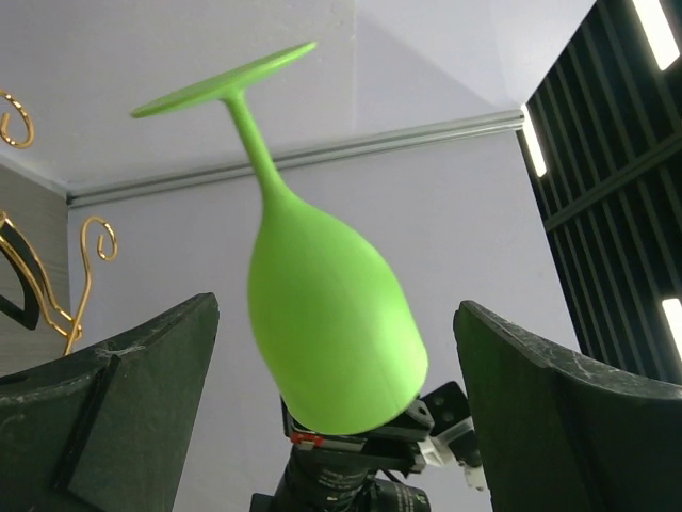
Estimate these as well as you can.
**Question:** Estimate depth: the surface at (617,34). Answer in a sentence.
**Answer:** The surface at (617,34) appears at a camera distance of 76.3 inches.

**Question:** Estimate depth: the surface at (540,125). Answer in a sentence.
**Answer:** The surface at (540,125) appears at a camera distance of 105.1 inches.

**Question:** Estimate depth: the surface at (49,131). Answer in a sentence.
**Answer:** The surface at (49,131) appears at a camera distance of 25.3 inches.

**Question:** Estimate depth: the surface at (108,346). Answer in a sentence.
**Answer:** The surface at (108,346) appears at a camera distance of 3.8 inches.

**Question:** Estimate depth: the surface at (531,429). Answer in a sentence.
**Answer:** The surface at (531,429) appears at a camera distance of 3.6 inches.

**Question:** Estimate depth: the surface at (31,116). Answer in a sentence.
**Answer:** The surface at (31,116) appears at a camera distance of 23.7 inches.

